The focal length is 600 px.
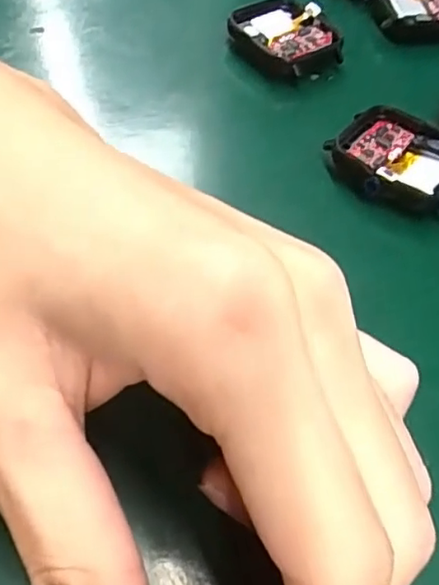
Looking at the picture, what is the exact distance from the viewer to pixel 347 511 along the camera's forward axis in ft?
0.305

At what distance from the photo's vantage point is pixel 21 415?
0.108 meters

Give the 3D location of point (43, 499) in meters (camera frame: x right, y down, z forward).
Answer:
(-0.031, 0.037, 0.104)

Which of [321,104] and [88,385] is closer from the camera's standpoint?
[88,385]

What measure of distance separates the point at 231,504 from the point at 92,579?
0.145ft

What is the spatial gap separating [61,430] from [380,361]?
0.079 m

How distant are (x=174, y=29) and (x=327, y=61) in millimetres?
521

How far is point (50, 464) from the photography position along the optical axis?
10.7cm

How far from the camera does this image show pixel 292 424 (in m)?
0.092

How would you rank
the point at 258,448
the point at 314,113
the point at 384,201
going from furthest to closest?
1. the point at 314,113
2. the point at 384,201
3. the point at 258,448

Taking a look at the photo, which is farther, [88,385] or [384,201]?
[384,201]

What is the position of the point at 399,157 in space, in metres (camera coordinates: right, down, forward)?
(0.064, -0.048, 0.220)

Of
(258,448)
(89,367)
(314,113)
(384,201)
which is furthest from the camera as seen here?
(314,113)

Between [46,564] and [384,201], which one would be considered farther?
[384,201]

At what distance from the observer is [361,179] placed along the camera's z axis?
0.686 feet

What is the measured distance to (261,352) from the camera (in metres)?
0.094

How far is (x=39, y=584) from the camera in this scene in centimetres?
10.2

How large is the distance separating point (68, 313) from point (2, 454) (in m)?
0.028

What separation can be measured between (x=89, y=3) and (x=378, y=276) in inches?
22.35

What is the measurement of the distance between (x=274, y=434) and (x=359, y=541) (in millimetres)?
22

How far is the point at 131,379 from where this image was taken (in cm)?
11.0

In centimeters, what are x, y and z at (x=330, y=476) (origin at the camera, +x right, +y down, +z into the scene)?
(1.7, 2.8, 9.2)

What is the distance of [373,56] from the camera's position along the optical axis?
276 mm
